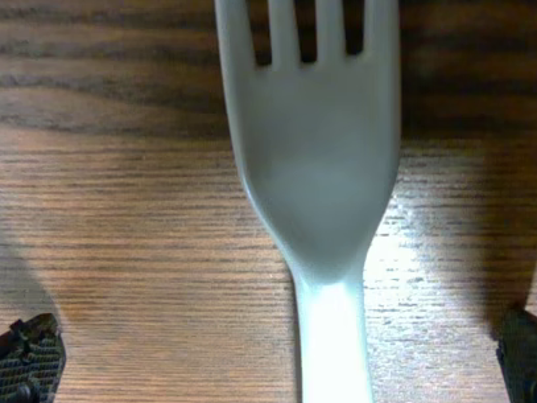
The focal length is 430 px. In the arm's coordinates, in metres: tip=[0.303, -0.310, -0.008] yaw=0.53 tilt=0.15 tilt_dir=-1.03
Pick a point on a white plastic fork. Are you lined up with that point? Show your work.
White plastic fork: at (314, 114)
Spot straight below the gripper: (267, 325)
Offset right in the image ≈ 0.007 m
Offset up in the image ≈ 0.054 m
Image right, in the arm's axes = (cos(yaw), sin(yaw)) = (cos(0.53), sin(0.53)) = (0.863, 0.506)
Image up, in the arm's axes = (-sin(yaw), cos(yaw)) = (-0.506, 0.863)
Move = offset right * image right + offset up * image up = 0.007 * (0.863, 0.506) + 0.054 * (-0.506, 0.863) = (-0.021, 0.050) m
New position = tip + move = (0.303, -0.310) + (-0.021, 0.050) = (0.282, -0.260) m
Distance to move = sqrt((-0.021)^2 + 0.050^2) = 0.054 m
Lined up (within 0.02 m)? 0.054 >= 0.02, so no
